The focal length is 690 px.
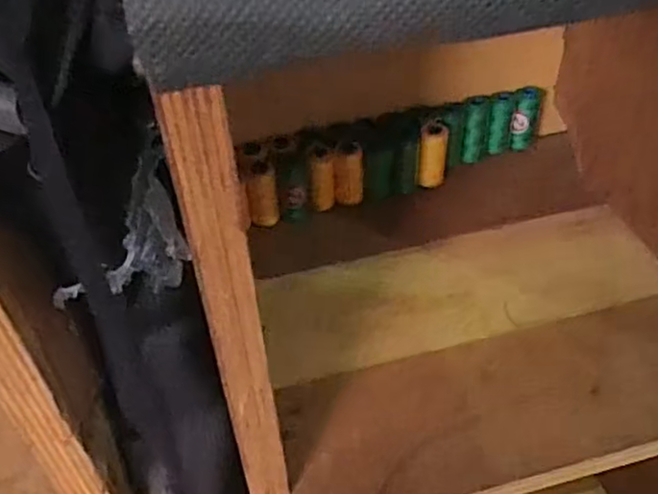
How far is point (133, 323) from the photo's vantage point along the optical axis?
1.075 feet

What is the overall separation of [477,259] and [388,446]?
17.7 centimetres

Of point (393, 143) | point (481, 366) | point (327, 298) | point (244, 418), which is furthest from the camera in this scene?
point (393, 143)

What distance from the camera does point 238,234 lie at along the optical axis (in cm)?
26.6

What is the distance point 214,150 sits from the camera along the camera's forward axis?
0.788ft

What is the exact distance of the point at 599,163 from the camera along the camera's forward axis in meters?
0.582

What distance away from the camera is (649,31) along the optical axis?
0.479m

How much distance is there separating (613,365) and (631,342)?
0.024 m

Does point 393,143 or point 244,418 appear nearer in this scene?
point 244,418

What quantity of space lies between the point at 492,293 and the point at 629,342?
99 millimetres

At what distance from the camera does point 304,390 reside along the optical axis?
0.459 meters

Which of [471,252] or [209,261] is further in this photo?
[471,252]

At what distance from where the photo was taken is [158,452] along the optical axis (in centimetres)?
39.2

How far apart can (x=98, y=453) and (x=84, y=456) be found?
17 mm

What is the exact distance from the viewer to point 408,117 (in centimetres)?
58.2

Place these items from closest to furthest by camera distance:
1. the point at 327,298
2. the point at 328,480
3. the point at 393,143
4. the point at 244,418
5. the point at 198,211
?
1. the point at 198,211
2. the point at 244,418
3. the point at 328,480
4. the point at 327,298
5. the point at 393,143

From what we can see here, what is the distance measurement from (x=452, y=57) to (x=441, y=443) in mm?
347

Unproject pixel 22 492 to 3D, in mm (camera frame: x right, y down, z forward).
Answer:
(-167, 133, 374)

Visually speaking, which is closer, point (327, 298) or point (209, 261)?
point (209, 261)

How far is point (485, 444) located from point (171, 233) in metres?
0.257

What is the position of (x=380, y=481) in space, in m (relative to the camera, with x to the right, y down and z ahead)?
(0.031, 0.141, 0.412)

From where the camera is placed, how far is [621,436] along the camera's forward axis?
1.408 ft

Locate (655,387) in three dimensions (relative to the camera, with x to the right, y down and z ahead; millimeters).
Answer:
(214, 92, 450)
